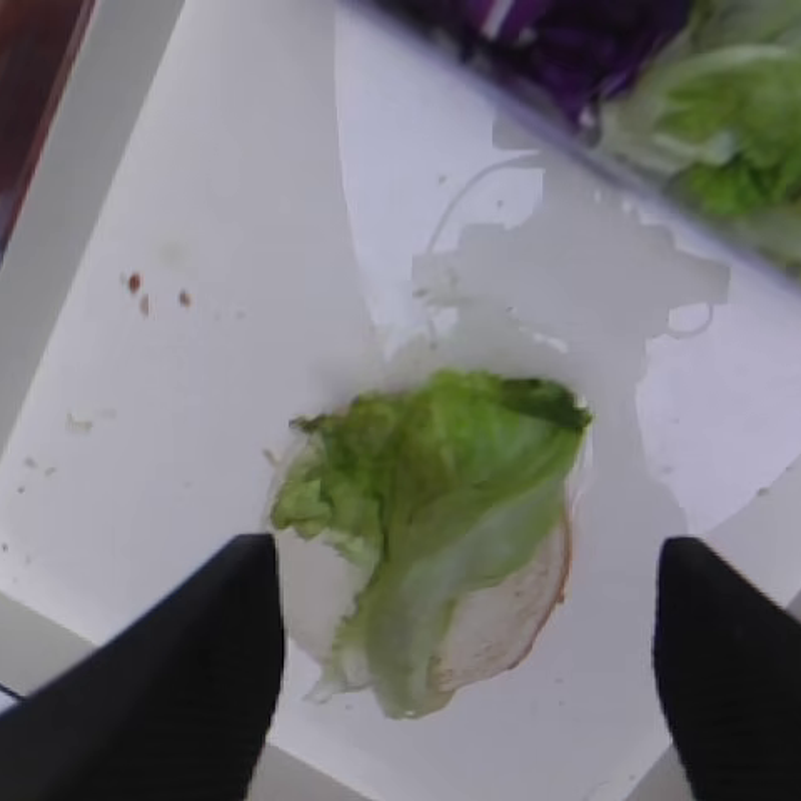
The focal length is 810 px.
How far is the lettuce at (434,483) from me, looking through this camera? 221 mm
How much left-right adjustment before the fingers are lined up with the lettuce at (434,483)? 9 mm left
